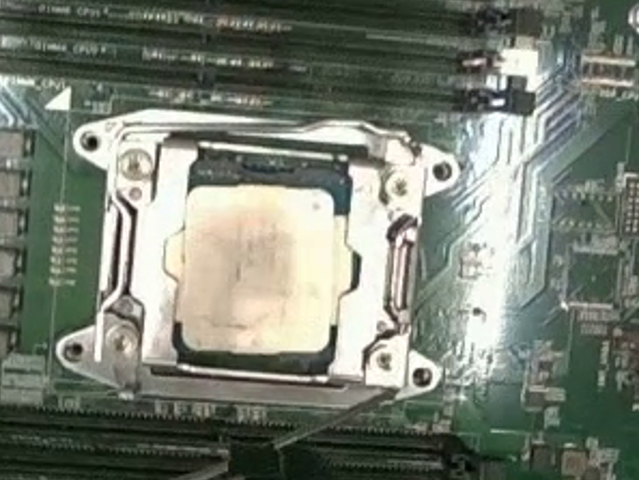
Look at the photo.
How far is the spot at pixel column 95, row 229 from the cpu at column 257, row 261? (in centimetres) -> The vector from the spot at pixel column 95, row 229 to the cpu at column 257, row 261 has a length of 4.4 centimetres.
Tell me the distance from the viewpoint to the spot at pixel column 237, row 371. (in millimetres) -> The spot at pixel column 237, row 371 lies at roughly 228 millimetres from the camera.
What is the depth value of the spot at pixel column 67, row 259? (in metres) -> Seen from the camera, the spot at pixel column 67, row 259 lies at a depth of 0.224 metres.
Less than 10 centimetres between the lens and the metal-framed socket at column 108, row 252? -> No
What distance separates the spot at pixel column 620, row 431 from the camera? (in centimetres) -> The z-distance from the camera to the spot at pixel column 620, row 431 is 25.6 centimetres.
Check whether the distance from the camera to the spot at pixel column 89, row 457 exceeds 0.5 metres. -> No
